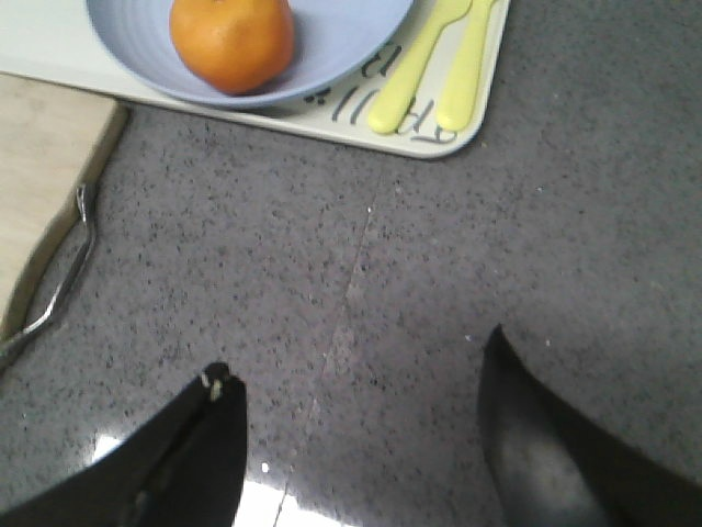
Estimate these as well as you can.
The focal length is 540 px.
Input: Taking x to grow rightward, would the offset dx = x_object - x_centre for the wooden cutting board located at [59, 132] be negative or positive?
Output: Negative
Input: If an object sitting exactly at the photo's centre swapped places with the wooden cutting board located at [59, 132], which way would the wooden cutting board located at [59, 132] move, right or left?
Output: Right
